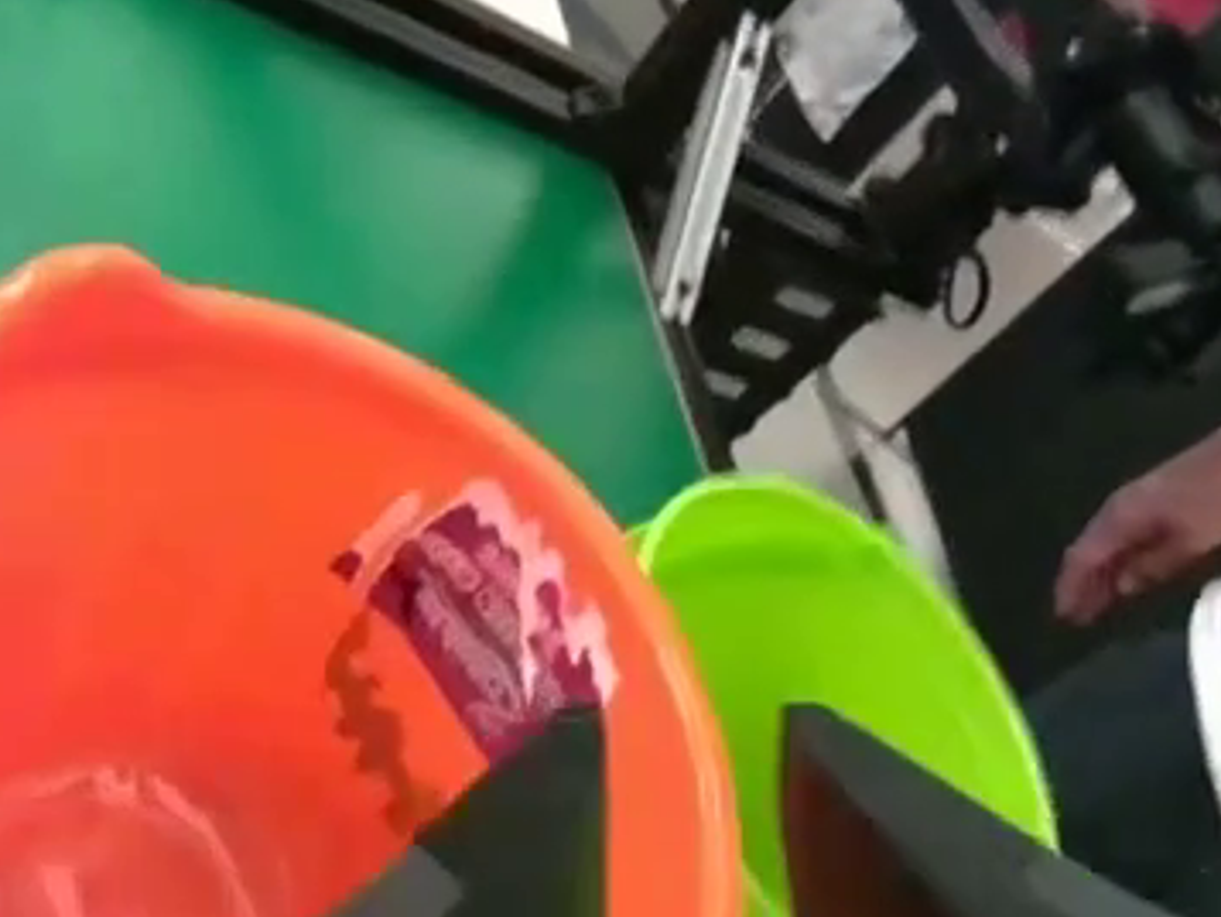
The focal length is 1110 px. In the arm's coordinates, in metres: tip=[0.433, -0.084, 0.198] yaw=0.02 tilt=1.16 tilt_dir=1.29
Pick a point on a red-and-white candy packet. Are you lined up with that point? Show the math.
Red-and-white candy packet: pixel (473, 614)
Where the gripper would land if lowered vertically: below the picture
Gap right in the picture ≈ 0.022 m
Gap up in the picture ≈ 0.098 m
Picture right, in the arm's axes = (cos(yaw), sin(yaw)) = (cos(0.02), sin(0.02)) = (1.000, 0.020)
Picture up, in the arm's axes = (-sin(yaw), cos(yaw)) = (-0.020, 1.000)
Move = gap right × picture right + gap up × picture up = 0.022 × (1.000, 0.020) + 0.098 × (-0.020, 1.000) = (0.020, 0.098) m
New position = tip + move = (0.433, -0.084) + (0.020, 0.098) = (0.453, 0.014) m
Length of the move = √(0.020² + 0.098²) = 0.100 m
Lined up (within 0.02 m)? 0.100 ≥ 0.02, so no
